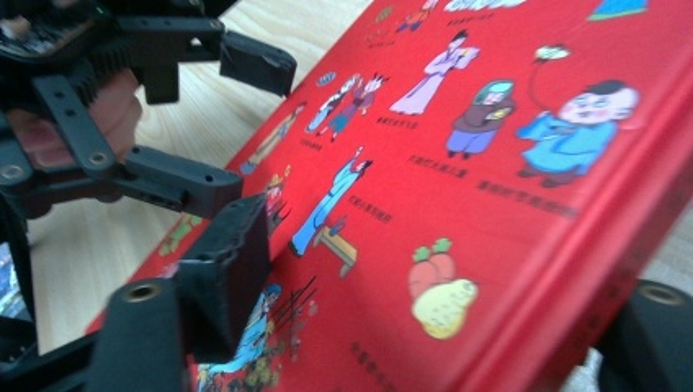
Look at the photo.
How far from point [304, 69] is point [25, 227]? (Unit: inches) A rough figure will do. 10 in.
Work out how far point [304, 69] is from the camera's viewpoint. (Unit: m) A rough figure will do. 0.25 m.
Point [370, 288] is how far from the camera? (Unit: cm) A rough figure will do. 7 cm.
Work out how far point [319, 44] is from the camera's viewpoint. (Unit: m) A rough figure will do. 0.25 m.
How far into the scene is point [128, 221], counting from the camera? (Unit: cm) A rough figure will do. 24 cm.
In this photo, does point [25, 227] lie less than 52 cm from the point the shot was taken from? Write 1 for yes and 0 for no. 1
